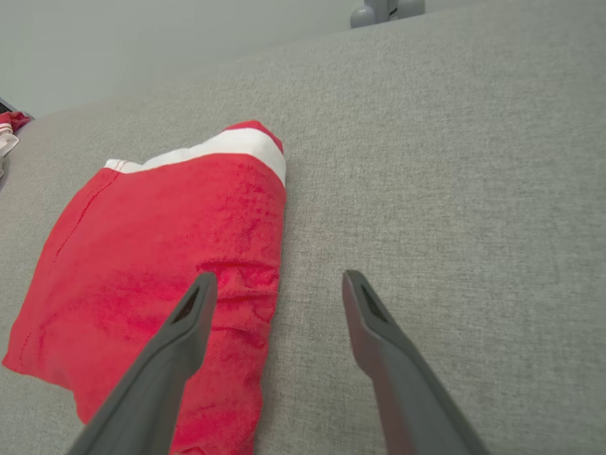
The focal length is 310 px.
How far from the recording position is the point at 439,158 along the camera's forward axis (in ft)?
0.601

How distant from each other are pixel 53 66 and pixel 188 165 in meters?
0.802

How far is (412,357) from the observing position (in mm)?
72

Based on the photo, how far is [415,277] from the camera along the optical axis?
0.504 ft

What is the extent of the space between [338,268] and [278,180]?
57 mm

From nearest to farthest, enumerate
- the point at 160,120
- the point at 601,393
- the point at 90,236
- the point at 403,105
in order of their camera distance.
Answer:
the point at 601,393
the point at 90,236
the point at 403,105
the point at 160,120

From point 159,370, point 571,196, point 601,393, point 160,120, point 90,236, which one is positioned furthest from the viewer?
point 160,120

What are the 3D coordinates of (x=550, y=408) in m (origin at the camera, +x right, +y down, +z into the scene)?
(0.091, 0.067, 0.119)

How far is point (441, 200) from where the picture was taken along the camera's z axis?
170mm

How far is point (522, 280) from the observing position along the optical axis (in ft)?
0.463

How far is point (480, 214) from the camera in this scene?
160 mm

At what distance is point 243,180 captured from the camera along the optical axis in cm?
15.8

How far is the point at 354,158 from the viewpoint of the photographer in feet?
0.658

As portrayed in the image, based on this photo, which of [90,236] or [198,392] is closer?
[198,392]

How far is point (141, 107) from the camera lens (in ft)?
1.088

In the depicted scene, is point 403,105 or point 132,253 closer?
point 132,253

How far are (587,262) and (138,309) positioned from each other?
204mm

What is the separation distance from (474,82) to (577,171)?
0.086 m

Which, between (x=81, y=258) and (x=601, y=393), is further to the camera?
(x=81, y=258)

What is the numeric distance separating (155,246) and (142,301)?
2.8 cm

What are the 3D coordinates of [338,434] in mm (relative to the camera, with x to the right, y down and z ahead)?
(15, 87, 133)

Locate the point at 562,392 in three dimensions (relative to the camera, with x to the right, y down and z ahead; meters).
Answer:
(0.096, 0.061, 0.120)

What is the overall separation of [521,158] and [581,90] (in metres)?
0.062
